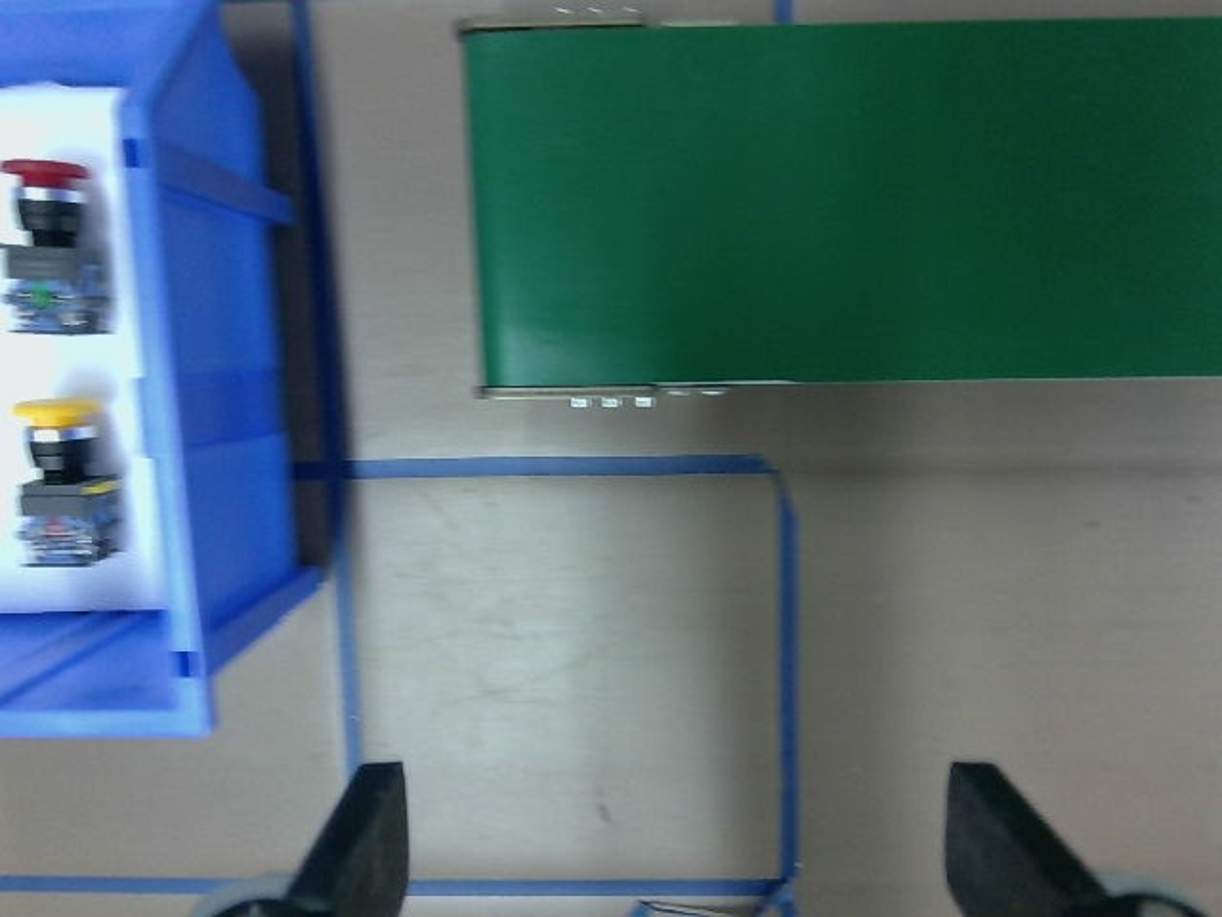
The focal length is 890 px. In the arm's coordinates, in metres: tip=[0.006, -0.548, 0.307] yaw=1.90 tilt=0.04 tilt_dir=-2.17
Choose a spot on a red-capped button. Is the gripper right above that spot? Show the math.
Red-capped button: at (41, 172)
Going straight down, the gripper lands at: (660, 523)
Offset right in the image ≈ -0.274 m
Offset up in the image ≈ 0.175 m
Image right, in the arm's axes = (cos(yaw), sin(yaw)) = (cos(1.90), sin(1.90)) = (-0.323, 0.946)
Image up, in the arm's axes = (-sin(yaw), cos(yaw)) = (-0.946, -0.323)
Move = offset right × image right + offset up × image up = -0.274 × (-0.323, 0.946) + 0.175 × (-0.946, -0.323) = (-0.077, -0.316) m
New position = tip + move = (0.006, -0.548) + (-0.077, -0.316) = (-0.071, -0.864) m
Distance to move = √((-0.077)² + (-0.316)²) = 0.325 m
Lined up (within 0.02 m)? 0.325 ≥ 0.02, so no
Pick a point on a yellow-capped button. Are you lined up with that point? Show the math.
Yellow-capped button: at (52, 411)
Going straight down, the gripper lands at: (660, 523)
Offset right in the image ≈ -0.281 m
Offset up in the image ≈ 0.068 m
Image right, in the arm's axes = (cos(yaw), sin(yaw)) = (cos(1.90), sin(1.90)) = (-0.323, 0.946)
Image up, in the arm's axes = (-sin(yaw), cos(yaw)) = (-0.946, -0.323)
Move = offset right × image right + offset up × image up = -0.281 × (-0.323, 0.946) + 0.068 × (-0.946, -0.323) = (0.026, -0.288) m
New position = tip + move = (0.006, -0.548) + (0.026, -0.288) = (0.032, -0.836) m
Distance to move = √(0.026² + (-0.288)²) = 0.289 m
Lined up (within 0.02 m)? 0.289 ≥ 0.02, so no
